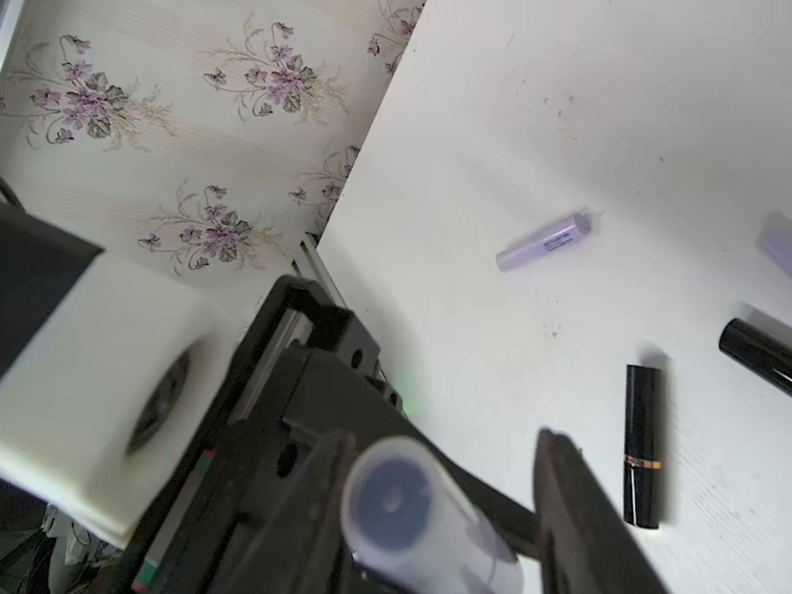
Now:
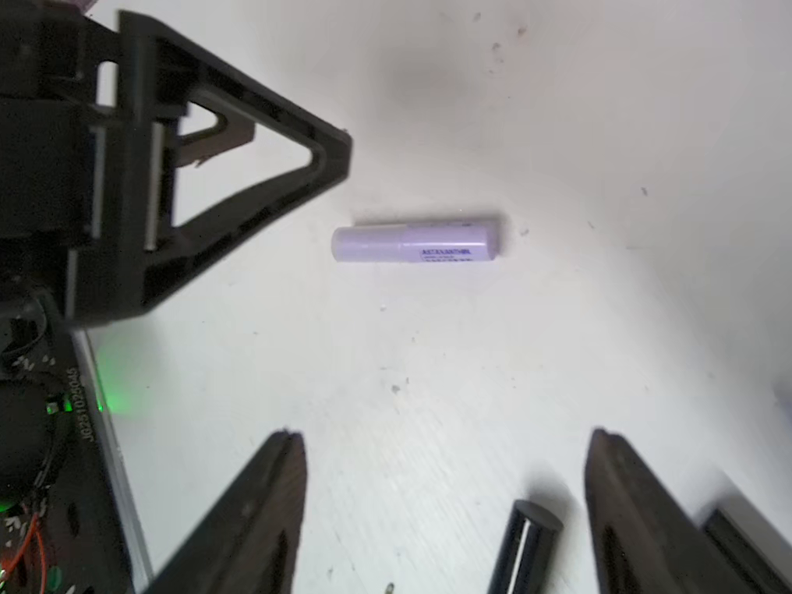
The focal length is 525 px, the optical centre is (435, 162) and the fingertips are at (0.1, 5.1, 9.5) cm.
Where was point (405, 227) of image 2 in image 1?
[533, 235]
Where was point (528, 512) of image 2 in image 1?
[635, 366]
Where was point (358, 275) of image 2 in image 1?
[517, 276]
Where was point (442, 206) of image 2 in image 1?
[553, 217]
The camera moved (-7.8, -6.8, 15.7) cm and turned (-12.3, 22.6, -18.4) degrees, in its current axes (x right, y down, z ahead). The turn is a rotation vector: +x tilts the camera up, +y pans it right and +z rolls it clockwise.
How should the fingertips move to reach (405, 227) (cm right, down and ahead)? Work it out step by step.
In image 1: (533, 235)
Lens distortion: small
Without the rotation = (533, 235) rotated by (12.3, -22.6, 18.4) degrees = (316, 116)
Shift in y = 116 - 227 = -111 px
Pixels from centre = 116 - 162 = -46 px
Depth = (focal length × move down - pixels from centre × move ahead) / shift = (525 × (-6.8) - (-46) × 15.7) / (-111) = (-3570 - (-722.2)) / (-111) = -2847.8 / (-111) = 25.7 cm
Right of the camera ≈ -1.4 cm
Down from the camera ≈ 3.0 cm
Offset = (right, down, depth) - fingertips = (-1.4, 3.0, 25.7) - (0.1, 5.1, 9.5) = (-1.5, -2.1, 16.2) cm
Between the fingers? no
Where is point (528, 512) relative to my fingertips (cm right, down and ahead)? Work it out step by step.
In image 1: (635, 366)
Lens distortion: small
Without the rotation = (635, 366) rotated by (12.3, -22.6, 18.4) degrees = (368, 254)
Shift in y = 254 - 512 = -258 px
Pixels from centre = 254 - 162 = 92 px
Depth = (focal length × move down - pixels from centre × move ahead) / shift = (525 × (-6.8) - 92 × 15.7) / (-258) = (-3570 - 1444.4) / (-258) = -5014.4 / (-258) = 19.4 cm
Right of the camera ≈ 3.5 cm
Down from the camera ≈ 12.1 cm
Offset = (right, down, depth) - fingertips = (3.5, 12.1, 19.4) - (0.1, 5.1, 9.5) = (3.4, 7.0, 9.9) cm
Between the fingers? no
